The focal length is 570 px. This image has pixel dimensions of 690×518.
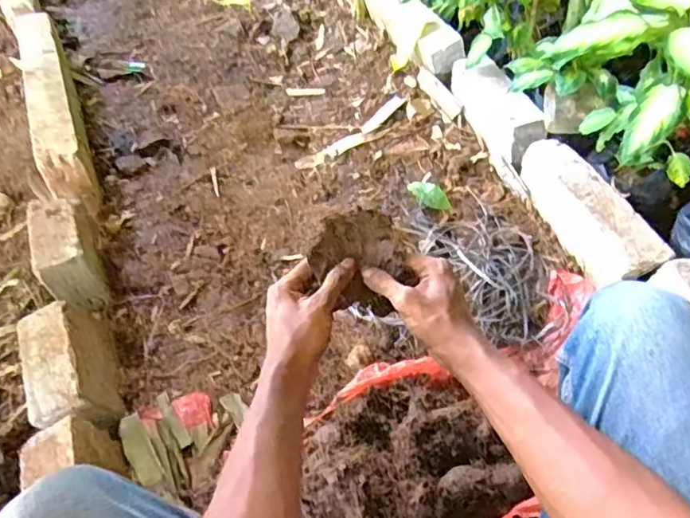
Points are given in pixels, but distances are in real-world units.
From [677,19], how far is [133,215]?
100.3cm

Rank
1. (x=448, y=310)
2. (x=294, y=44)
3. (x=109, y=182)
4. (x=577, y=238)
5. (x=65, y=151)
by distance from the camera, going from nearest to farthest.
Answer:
(x=448, y=310) → (x=577, y=238) → (x=65, y=151) → (x=109, y=182) → (x=294, y=44)

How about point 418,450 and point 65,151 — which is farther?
point 65,151

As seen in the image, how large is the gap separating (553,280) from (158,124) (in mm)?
949

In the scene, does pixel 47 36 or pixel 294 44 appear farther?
pixel 294 44

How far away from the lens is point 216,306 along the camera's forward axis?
1.03 meters

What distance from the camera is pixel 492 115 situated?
1083mm

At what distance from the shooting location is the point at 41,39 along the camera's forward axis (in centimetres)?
137.0

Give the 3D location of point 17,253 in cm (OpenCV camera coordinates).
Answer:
(-64.5, -1.0, 118.4)

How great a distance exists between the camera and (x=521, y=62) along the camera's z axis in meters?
1.02

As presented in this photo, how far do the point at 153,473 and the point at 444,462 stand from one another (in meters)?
0.40

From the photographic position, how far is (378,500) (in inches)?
28.43

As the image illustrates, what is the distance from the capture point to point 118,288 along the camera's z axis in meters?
1.05

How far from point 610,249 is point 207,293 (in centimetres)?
69.2

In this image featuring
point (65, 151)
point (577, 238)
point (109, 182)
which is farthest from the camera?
point (109, 182)

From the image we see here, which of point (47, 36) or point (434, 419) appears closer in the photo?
point (434, 419)

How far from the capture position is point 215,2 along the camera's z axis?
1633 mm

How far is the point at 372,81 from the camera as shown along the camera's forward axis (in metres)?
1.38

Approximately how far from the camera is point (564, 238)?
986 mm

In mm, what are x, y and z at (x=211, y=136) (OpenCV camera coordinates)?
(-302, -278, 1327)

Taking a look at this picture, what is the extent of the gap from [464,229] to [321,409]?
16.64 inches

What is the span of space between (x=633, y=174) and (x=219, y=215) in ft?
2.57

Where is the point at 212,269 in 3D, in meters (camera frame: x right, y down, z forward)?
(-0.245, 0.020, 1.083)
